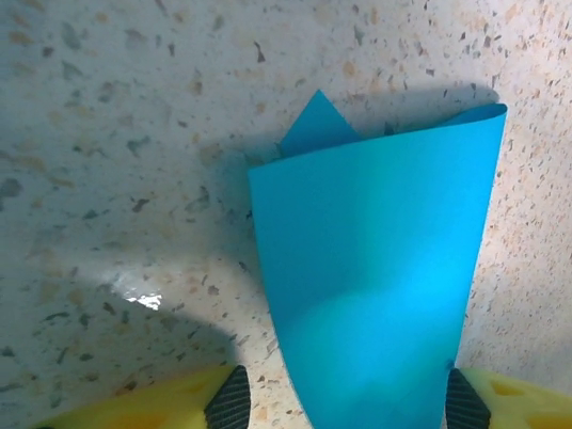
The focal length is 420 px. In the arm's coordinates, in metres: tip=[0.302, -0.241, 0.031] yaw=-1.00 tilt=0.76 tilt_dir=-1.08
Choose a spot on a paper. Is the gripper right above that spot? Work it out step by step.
Paper: at (368, 224)
Going straight down, the gripper lands at: (297, 343)
Offset right in the picture ≈ 0.021 m
Offset up in the picture ≈ 0.028 m
Picture right, in the arm's axes = (cos(yaw), sin(yaw)) = (cos(-1.00), sin(-1.00)) = (0.540, -0.841)
Picture up, in the arm's axes = (-sin(yaw), cos(yaw)) = (0.841, 0.540)
Move = offset right * picture right + offset up * picture up = 0.021 * (0.540, -0.841) + 0.028 * (0.841, 0.540) = (0.035, -0.003) m
Goal = tip + move = (0.302, -0.241) + (0.035, -0.003) = (0.337, -0.244) m
Distance to move = sqrt(0.035^2 + (-0.003)^2) = 0.035 m
Lined up (within 0.02 m)? 0.035 >= 0.02, so no
